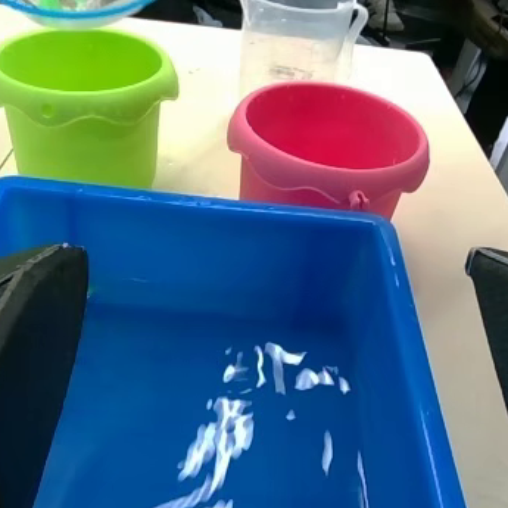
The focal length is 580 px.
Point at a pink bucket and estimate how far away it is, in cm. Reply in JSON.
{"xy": [324, 145], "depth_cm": 38.8}
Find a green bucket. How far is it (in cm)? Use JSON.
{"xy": [84, 130], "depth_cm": 31.0}
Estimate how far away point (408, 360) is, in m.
0.209
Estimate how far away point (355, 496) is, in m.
0.230
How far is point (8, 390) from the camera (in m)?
0.063
